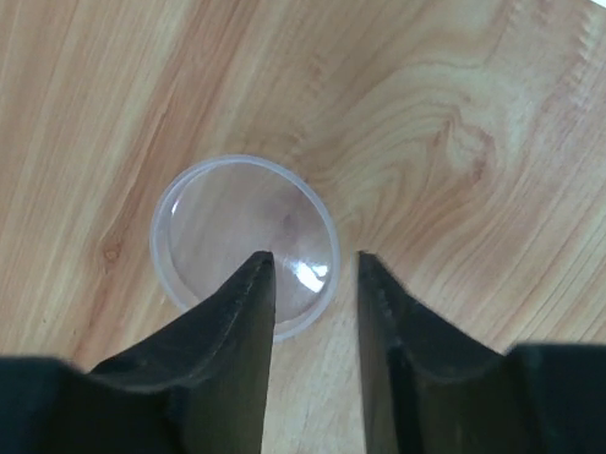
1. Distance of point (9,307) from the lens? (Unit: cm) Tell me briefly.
That's 21.8 centimetres.
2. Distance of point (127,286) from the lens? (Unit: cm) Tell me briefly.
It's 20.2 centimetres away.
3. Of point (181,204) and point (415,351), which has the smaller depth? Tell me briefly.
Should be point (415,351).
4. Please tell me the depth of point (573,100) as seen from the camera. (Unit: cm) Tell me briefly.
The camera is 14.8 centimetres from point (573,100).
